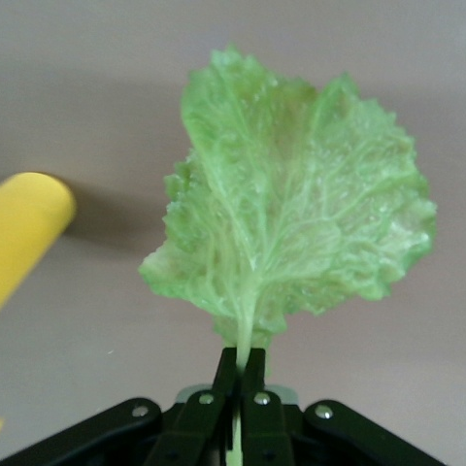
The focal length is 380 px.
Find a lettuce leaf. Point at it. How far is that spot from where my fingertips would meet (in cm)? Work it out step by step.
Where the fingertips would meet: at (245, 371), depth ≈ 16.4 cm
Lettuce leaf: at (301, 209), depth ≈ 13.1 cm
Ahead = object depth − fingertip depth = 13.1 − 16.4 = -3.3 cm
Right of the fingertips ≈ 2.2 cm
Down from the fingertips ≈ -6.9 cm
Straight-line distance = √(ahead² + right² + down²) = √((-3.3)² + 2.2² + (-6.9)²) = 8.0 cm
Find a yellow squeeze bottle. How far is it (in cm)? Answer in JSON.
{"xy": [8, 228], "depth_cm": 20.0}
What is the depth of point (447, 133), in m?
0.278
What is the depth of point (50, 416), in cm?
39.3
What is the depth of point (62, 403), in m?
0.385
